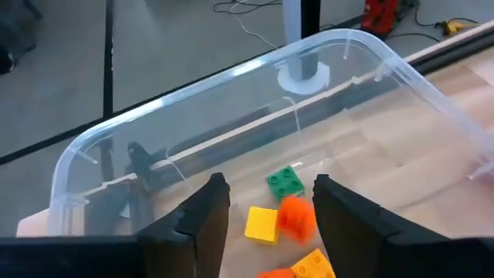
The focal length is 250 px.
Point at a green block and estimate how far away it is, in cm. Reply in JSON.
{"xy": [283, 181], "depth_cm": 27.4}
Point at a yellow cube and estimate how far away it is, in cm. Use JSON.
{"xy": [261, 230], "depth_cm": 24.3}
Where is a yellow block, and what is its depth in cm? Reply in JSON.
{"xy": [312, 266], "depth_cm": 22.7}
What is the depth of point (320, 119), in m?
0.329
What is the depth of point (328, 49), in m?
0.196
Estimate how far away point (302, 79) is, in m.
0.213
